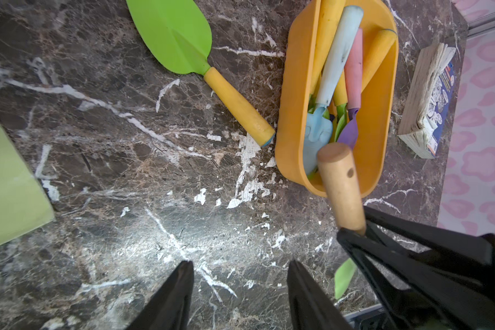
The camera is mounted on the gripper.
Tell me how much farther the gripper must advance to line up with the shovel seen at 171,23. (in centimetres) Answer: 17.0 cm
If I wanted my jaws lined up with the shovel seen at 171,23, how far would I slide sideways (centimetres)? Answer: 7.0 cm to the left
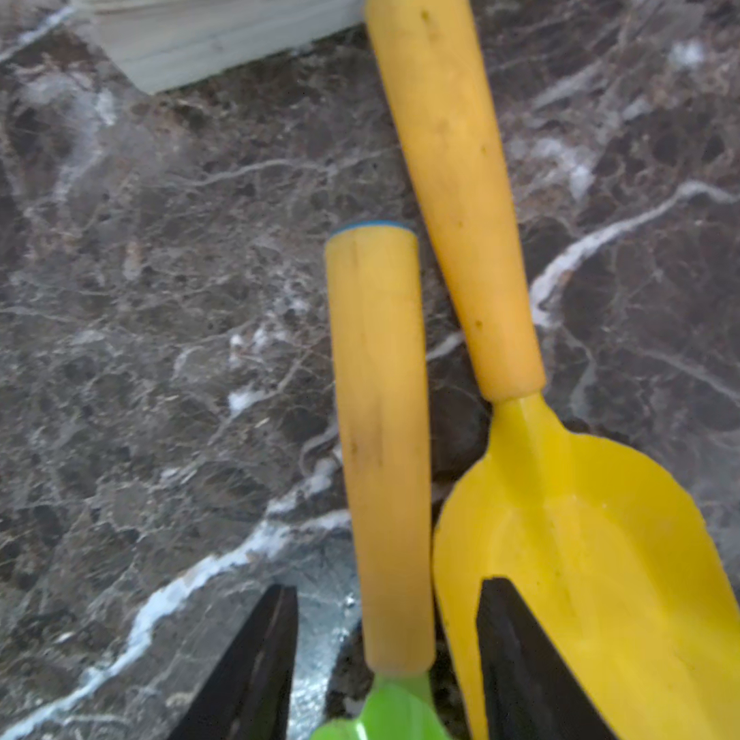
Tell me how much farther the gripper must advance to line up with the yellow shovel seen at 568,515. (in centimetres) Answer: 2.7 cm
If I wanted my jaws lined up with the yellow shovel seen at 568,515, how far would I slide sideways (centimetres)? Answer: 4.9 cm to the right
